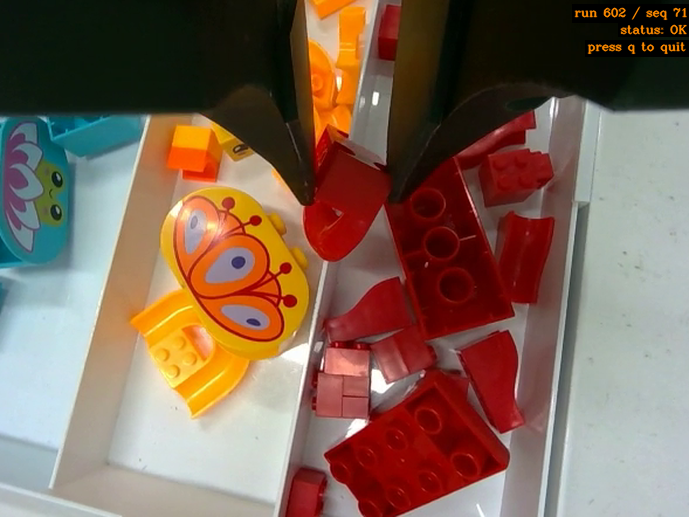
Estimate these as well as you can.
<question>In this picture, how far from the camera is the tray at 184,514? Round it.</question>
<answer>7 inches</answer>
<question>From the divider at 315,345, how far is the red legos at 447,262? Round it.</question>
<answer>2 inches</answer>
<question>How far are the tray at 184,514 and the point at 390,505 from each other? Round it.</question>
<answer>3 inches</answer>
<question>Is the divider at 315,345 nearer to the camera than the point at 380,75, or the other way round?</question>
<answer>The divider at 315,345</answer>
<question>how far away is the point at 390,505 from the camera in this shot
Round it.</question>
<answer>6 inches</answer>
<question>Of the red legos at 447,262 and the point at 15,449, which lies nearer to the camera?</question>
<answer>The red legos at 447,262</answer>
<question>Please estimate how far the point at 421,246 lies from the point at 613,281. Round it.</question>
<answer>4 inches</answer>
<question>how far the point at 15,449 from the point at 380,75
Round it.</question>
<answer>9 inches</answer>
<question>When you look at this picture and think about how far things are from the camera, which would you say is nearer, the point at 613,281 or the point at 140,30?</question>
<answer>The point at 140,30</answer>
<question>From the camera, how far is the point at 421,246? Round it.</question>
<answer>6 inches</answer>
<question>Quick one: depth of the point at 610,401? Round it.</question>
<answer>7 inches</answer>
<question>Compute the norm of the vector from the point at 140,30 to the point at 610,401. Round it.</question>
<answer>8 inches</answer>
